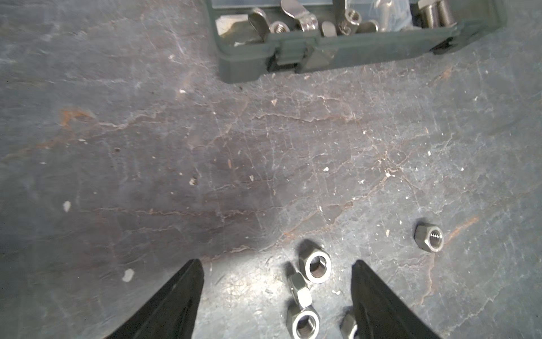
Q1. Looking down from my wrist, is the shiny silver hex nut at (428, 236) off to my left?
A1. No

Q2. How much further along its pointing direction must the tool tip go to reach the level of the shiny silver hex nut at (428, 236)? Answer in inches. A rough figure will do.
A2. 3 in

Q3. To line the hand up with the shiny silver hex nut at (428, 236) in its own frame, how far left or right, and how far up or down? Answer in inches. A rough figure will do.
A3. 6 in to the right, 2 in down

